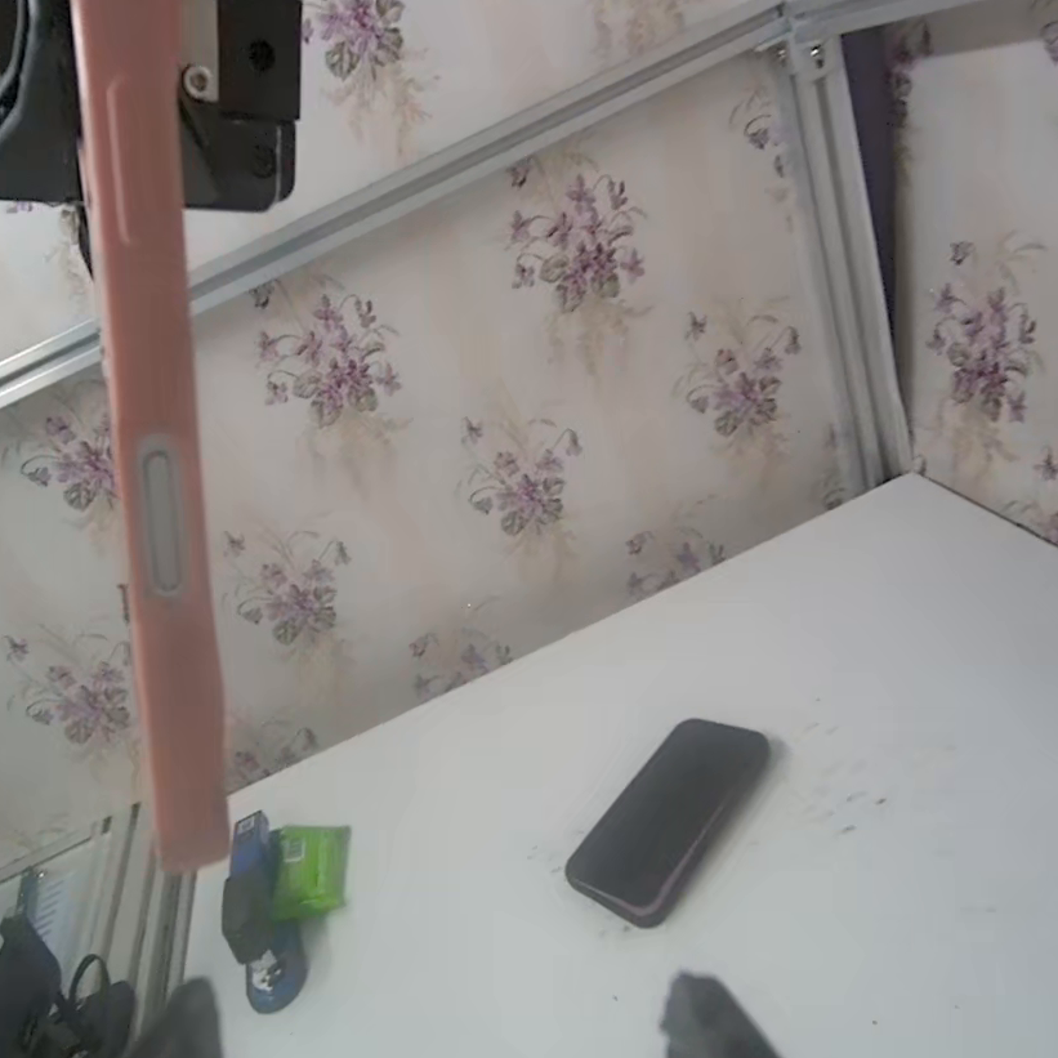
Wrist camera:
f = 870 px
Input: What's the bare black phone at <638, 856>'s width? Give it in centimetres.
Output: 6.5
